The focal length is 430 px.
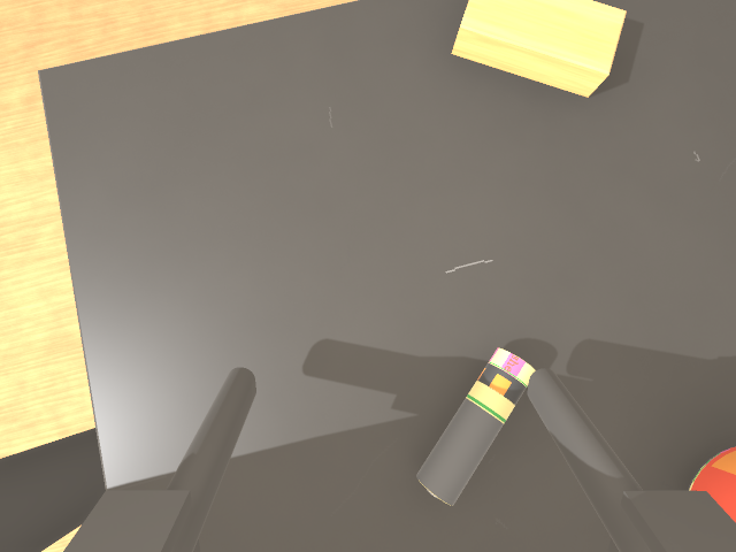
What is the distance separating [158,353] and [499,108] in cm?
20.0

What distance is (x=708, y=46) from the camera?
22.0 centimetres

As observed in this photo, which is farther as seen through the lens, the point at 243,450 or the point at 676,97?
the point at 676,97

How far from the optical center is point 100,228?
20.0 cm

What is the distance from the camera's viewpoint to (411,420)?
0.621 ft

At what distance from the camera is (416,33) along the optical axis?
0.22 metres

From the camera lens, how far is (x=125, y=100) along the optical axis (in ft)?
0.69

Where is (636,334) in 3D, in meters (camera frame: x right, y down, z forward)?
(0.124, 0.027, 0.197)

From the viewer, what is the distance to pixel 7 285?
3.424 ft

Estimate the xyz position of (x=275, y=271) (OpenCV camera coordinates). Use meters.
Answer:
(-0.043, -0.002, 0.198)

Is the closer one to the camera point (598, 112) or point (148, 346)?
point (148, 346)

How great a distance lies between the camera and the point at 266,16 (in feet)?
3.82

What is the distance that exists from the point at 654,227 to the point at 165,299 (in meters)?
0.23

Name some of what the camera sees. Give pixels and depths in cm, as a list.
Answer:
- battery [475,426]: 17.2 cm
- block [543,39]: 19.6 cm

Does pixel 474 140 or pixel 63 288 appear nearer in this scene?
pixel 474 140

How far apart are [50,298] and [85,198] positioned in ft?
3.48

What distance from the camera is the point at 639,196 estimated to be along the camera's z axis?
20.7cm

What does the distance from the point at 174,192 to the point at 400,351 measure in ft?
0.43
